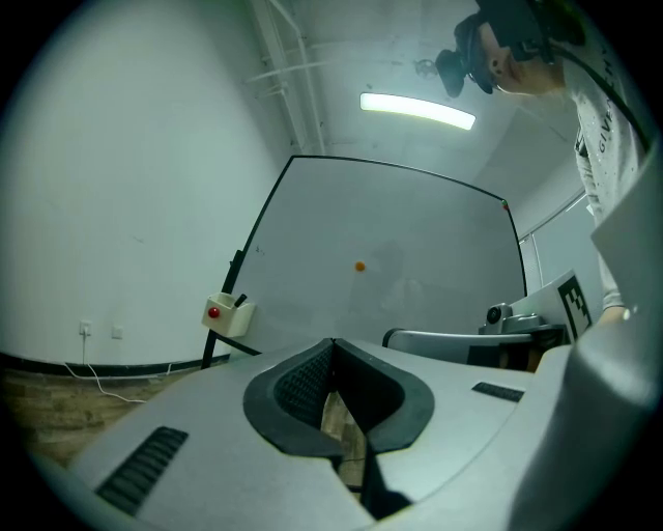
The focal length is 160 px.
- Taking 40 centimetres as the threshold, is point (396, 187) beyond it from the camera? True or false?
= true
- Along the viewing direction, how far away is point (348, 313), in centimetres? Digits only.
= 51.1
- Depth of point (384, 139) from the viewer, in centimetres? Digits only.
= 217.1
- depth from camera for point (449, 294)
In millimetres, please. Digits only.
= 509
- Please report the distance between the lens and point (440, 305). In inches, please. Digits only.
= 19.6
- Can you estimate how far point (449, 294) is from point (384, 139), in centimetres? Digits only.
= 283.8
